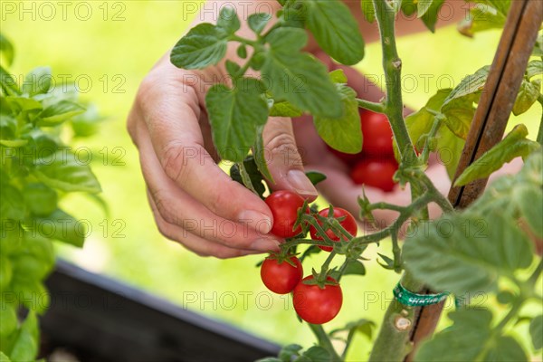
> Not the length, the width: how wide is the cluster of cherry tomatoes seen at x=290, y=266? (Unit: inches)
2.2 inches.
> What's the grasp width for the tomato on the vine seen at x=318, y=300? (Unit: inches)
1.0 inches.
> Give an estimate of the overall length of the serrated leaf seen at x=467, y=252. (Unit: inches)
2.0 inches.
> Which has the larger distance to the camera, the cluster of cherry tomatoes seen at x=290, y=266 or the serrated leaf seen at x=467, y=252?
The cluster of cherry tomatoes.
